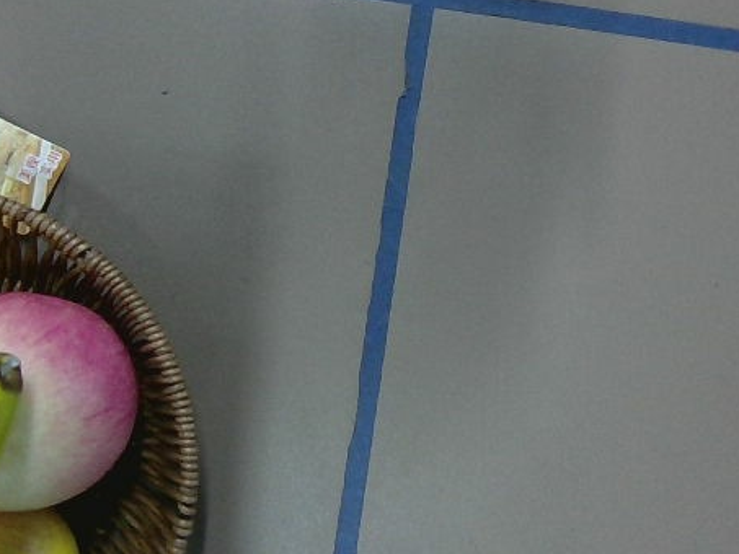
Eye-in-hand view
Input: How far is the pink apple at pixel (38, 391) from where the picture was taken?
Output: 25.4 centimeters
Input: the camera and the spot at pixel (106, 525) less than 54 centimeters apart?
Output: yes
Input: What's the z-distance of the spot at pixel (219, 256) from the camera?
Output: 33.7 centimeters
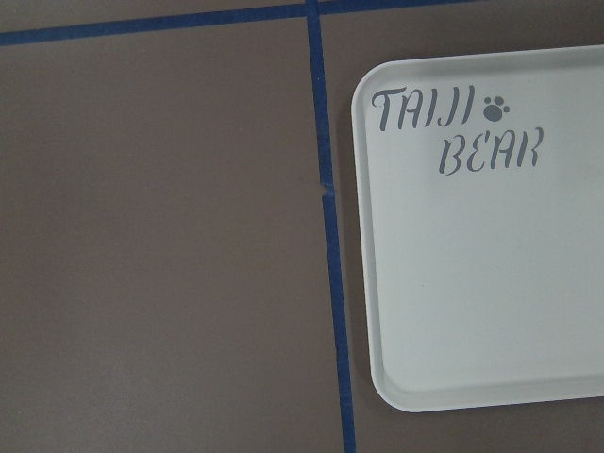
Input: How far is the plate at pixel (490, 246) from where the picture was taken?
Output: 34.0 centimeters
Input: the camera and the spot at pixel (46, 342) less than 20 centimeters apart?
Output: no
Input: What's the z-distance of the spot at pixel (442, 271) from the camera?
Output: 34.1 centimeters
